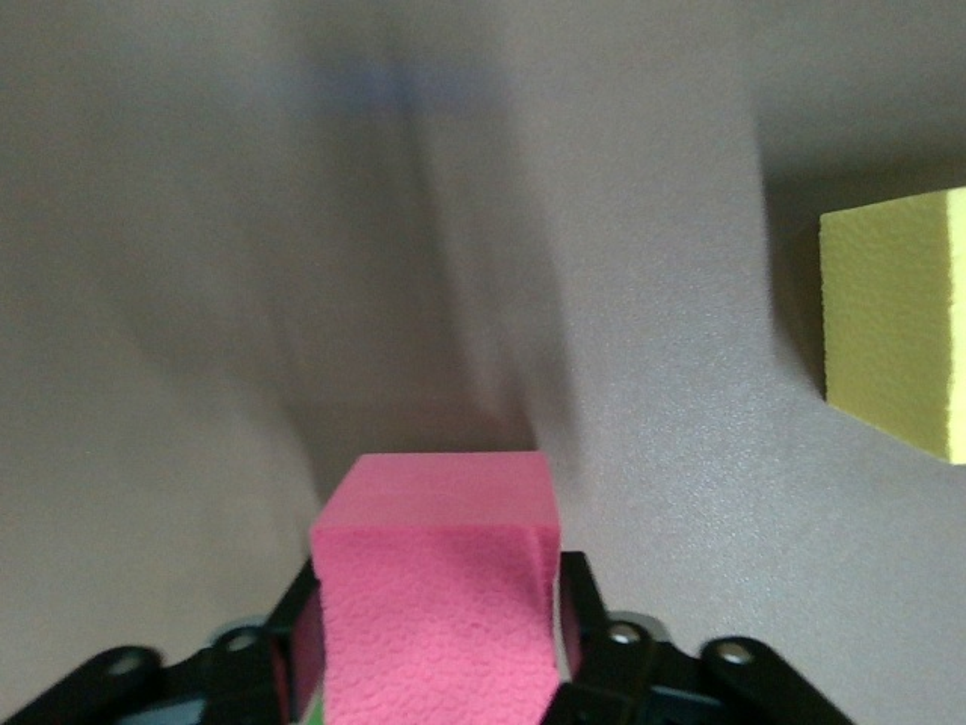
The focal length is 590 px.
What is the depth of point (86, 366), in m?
0.206
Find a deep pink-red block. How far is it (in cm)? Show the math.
Position in the image: (438, 544)
Edge pixels: (322, 589), (551, 589)
Size in the image = 551 - 322 = 229 px
True size ~ 5.5 cm
Depth = focal length * true size / size in the image = 590 * 5.5 / 229 = 14.2 cm
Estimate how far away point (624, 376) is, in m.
0.189
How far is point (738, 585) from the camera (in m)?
0.196
